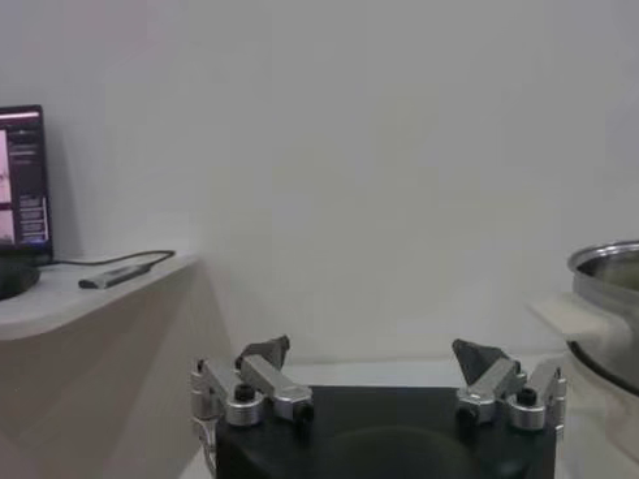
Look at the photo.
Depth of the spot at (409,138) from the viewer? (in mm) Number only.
665

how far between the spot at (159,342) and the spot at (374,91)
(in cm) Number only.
56.1

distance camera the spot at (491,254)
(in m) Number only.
0.668

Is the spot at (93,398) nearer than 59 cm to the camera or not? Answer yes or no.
No.

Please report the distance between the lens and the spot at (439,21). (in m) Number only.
0.636

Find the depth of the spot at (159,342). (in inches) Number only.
30.5

